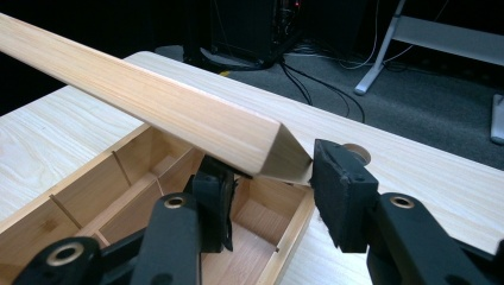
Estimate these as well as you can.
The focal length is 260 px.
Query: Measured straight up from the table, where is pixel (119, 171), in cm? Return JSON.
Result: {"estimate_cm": 4.6}
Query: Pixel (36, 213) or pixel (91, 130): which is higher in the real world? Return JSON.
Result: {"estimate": "pixel (36, 213)"}
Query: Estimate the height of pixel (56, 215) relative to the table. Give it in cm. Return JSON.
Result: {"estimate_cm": 5.2}
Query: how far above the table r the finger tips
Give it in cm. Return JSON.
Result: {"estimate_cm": 20.6}
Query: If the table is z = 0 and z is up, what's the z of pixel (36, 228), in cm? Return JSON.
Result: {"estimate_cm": 5.4}
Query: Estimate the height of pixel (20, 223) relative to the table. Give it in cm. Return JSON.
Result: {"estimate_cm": 7.1}
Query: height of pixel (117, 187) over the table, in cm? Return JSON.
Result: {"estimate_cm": 2.7}
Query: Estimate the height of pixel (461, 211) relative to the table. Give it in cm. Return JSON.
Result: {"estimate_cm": 0.0}
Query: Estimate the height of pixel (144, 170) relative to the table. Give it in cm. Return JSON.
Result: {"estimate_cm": 2.0}
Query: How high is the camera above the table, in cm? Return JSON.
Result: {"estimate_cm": 28.9}
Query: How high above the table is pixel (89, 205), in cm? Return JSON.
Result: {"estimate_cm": 3.4}
